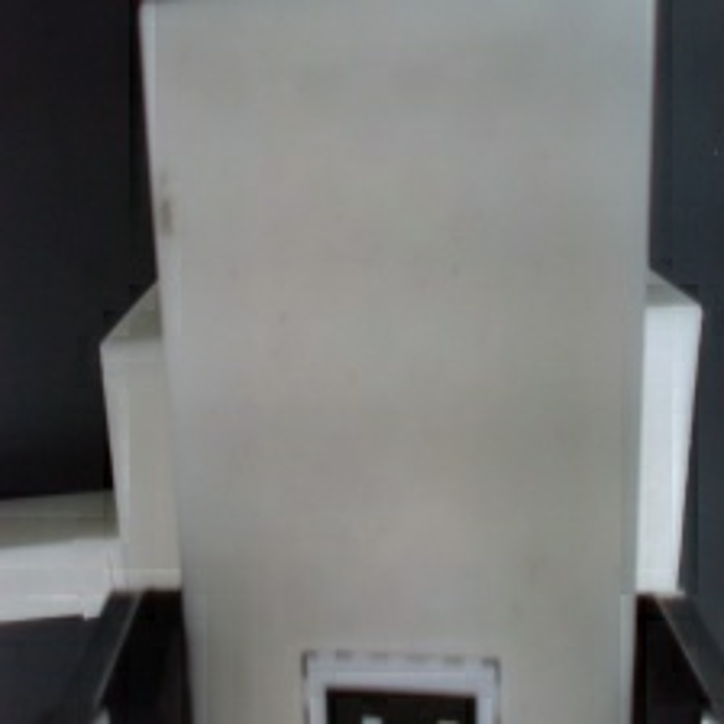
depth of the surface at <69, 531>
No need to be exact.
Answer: 227 mm
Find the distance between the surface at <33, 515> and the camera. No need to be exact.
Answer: 235 mm
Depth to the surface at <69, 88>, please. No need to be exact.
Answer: 221 mm
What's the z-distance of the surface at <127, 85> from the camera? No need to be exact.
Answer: 222 mm
